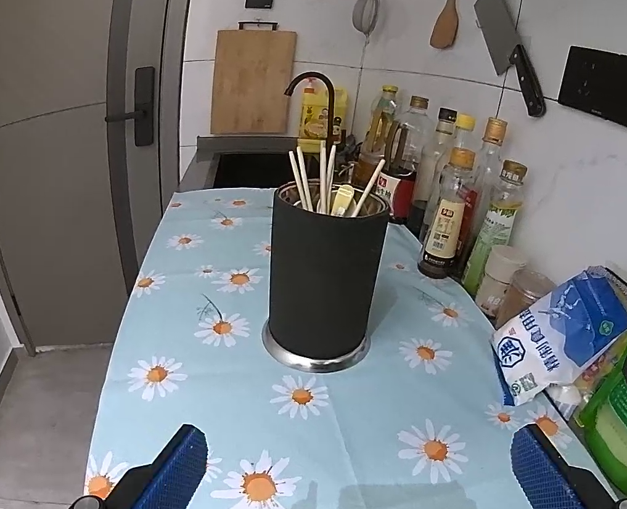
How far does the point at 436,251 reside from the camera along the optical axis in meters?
0.55

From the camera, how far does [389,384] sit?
35.7cm

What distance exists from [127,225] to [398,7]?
46.25 inches

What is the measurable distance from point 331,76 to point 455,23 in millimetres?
638

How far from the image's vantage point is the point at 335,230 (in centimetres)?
30.8

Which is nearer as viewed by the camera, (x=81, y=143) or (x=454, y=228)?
(x=454, y=228)

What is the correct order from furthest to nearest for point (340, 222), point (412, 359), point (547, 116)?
1. point (547, 116)
2. point (412, 359)
3. point (340, 222)

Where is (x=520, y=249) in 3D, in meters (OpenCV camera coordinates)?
(0.299, -0.016, 0.501)

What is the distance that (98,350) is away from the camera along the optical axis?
5.071 feet

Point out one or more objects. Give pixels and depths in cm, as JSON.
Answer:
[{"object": "black utensil holder", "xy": [327, 275], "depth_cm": 32.8}, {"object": "daisy tablecloth", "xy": [335, 435], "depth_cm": 29.9}]

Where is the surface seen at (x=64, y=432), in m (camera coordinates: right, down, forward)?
(-1.008, 0.623, 1.138)

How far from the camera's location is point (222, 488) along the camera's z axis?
243mm

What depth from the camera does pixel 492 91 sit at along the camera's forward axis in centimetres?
55.1

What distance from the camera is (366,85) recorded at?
45.93 inches

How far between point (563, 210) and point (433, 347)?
0.822 ft

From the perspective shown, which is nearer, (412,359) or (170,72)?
(412,359)

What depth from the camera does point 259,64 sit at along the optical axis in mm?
1139

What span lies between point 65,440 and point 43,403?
25.4cm
